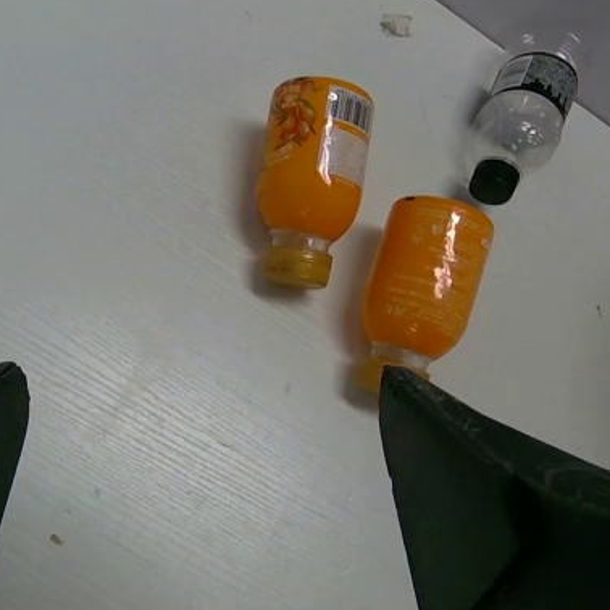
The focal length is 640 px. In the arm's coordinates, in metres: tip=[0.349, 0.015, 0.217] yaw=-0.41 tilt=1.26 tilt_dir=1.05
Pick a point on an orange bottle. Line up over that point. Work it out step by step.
Orange bottle: pixel (320, 123)
Where the gripper would land: (89, 468)
Gap right in the picture ≈ 0.103 m
Gap up in the picture ≈ 0.187 m
Picture right, in the arm's axes = (cos(yaw), sin(yaw)) = (cos(-0.41), sin(-0.41)) = (0.917, -0.399)
Picture up, in the arm's axes = (-sin(yaw), cos(yaw)) = (0.399, 0.917)
Move = gap right * picture right + gap up * picture up = 0.103 * (0.917, -0.399) + 0.187 * (0.399, 0.917) = (0.169, 0.130) m
Target = tip + move = (0.349, 0.015) + (0.169, 0.130) = (0.518, 0.145) m
Distance to move = sqrt(0.169^2 + 0.130^2) = 0.213 m
Lined up already (within 0.02 m)? 0.213 >= 0.02, so no
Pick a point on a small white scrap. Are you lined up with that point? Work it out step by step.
Small white scrap: pixel (394, 26)
Where the gripper would land: (89, 468)
Gap right in the picture ≈ 0.204 m
Gap up in the picture ≈ 0.342 m
Picture right, in the arm's axes = (cos(yaw), sin(yaw)) = (cos(-0.41), sin(-0.41)) = (0.917, -0.399)
Picture up, in the arm's axes = (-sin(yaw), cos(yaw)) = (0.399, 0.917)
Move = gap right * picture right + gap up * picture up = 0.204 * (0.917, -0.399) + 0.342 * (0.399, 0.917) = (0.324, 0.232) m
Target = tip + move = (0.349, 0.015) + (0.324, 0.232) = (0.673, 0.247) m
Distance to move = sqrt(0.324^2 + 0.232^2) = 0.398 m
Lined up (within 0.02 m)? 0.398 >= 0.02, so no
